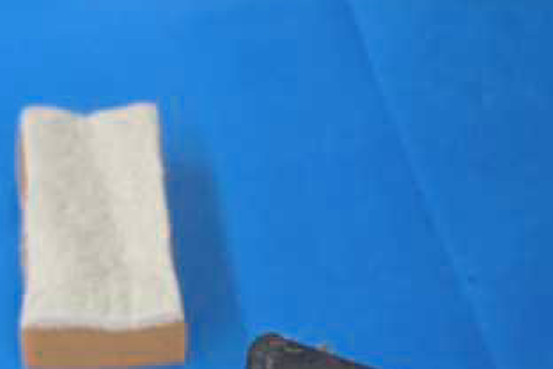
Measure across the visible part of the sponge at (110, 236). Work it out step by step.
Real size: about 5.2 cm
Endpoints: (23, 238), (168, 235)
Apparent size = sqrt((168 - 23)^2 + (238 - 235)^2) = 145 px
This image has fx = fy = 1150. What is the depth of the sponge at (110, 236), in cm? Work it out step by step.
Depth = focal length * real size / apparent size = 1150 * 5.2 / 145 = 41.2 cm
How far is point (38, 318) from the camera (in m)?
0.39
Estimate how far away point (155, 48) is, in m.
0.51
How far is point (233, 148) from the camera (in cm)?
47.3
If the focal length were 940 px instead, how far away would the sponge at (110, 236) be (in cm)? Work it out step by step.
Depth = focal length * real size / apparent size = 940 * 5.2 / 145 = 33.7 cm
